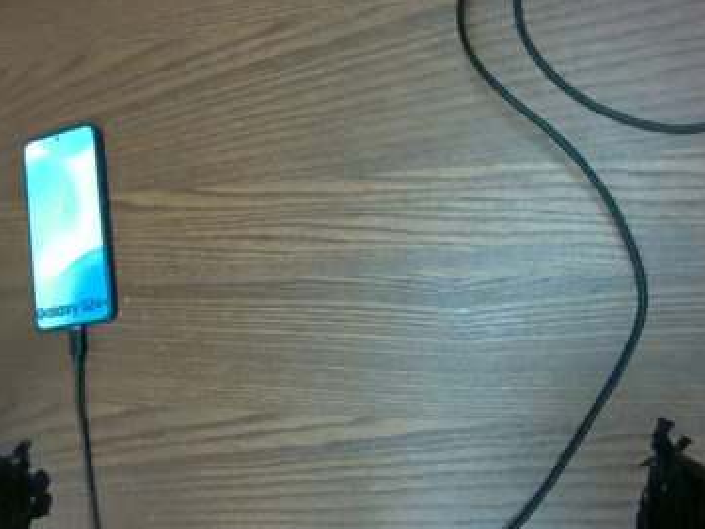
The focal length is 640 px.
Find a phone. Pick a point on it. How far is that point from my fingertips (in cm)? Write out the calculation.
Where the fingertips would meet: at (336, 484), depth ≈ 9.5 cm
Phone: at (64, 172), depth ≈ 51.6 cm
Ahead = object depth - fingertip depth = 51.6 - 9.5 = 42.1 cm
Right of the fingertips ≈ -22.1 cm
Down from the fingertips ≈ -9.7 cm
Distance = sqrt(ahead^2 + right^2 + down^2) = sqrt(42.1^2 + (-22.1)^2 + (-9.7)^2) = 48.5 cm
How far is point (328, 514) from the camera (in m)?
0.429
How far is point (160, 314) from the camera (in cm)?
48.5
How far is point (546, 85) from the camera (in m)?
0.407
